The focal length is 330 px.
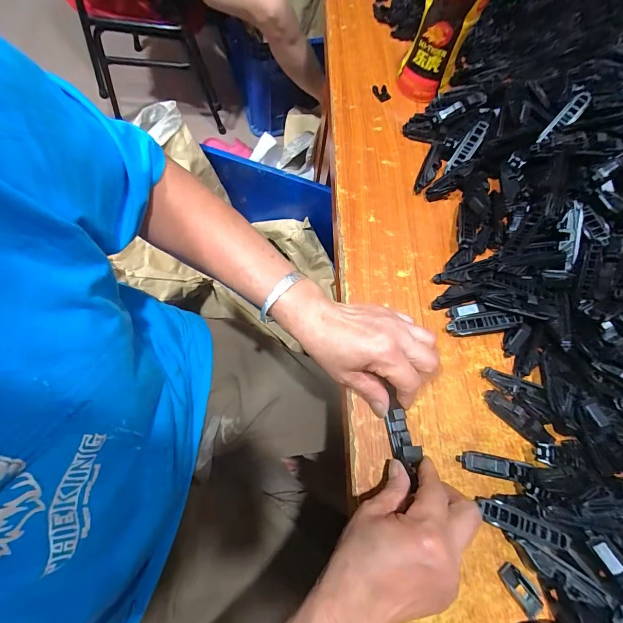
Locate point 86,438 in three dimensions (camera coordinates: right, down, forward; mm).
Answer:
(-156, 88, 231)

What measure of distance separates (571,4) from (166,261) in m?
0.843

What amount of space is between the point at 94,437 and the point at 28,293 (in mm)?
109

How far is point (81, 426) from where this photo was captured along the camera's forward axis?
22.7cm

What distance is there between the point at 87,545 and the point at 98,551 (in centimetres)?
1.4

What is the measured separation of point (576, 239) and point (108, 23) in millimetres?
1193

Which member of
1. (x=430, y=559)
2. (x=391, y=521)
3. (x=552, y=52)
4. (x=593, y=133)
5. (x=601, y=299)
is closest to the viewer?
(x=430, y=559)

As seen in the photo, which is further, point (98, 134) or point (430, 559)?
point (98, 134)

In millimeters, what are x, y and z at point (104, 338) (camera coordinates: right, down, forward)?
(-149, 19, 240)

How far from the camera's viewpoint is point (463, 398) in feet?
1.133

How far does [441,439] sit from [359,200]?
11.27 inches

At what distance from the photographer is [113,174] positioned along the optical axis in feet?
0.845

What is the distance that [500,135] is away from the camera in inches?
16.41

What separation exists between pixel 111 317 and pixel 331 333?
174 millimetres

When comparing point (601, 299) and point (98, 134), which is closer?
point (98, 134)

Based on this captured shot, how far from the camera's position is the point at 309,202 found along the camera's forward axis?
83.5 cm

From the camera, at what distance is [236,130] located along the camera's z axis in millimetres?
1232

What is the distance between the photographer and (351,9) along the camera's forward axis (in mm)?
525

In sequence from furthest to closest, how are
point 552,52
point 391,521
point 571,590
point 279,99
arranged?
1. point 279,99
2. point 552,52
3. point 571,590
4. point 391,521

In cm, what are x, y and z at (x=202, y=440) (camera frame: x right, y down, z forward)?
(-12.8, 15.1, 38.9)

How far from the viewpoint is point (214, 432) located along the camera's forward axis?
0.400 meters

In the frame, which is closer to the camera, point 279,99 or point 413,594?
point 413,594

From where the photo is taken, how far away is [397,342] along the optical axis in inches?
11.38
